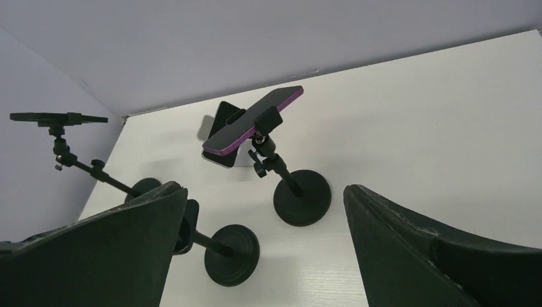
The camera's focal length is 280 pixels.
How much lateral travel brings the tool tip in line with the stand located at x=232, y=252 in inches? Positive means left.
2.6
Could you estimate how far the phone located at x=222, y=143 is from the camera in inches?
13.0
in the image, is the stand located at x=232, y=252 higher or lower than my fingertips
Lower
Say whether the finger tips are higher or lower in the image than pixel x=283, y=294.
Higher
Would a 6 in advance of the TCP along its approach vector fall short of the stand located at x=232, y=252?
No
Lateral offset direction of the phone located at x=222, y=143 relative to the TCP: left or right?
left
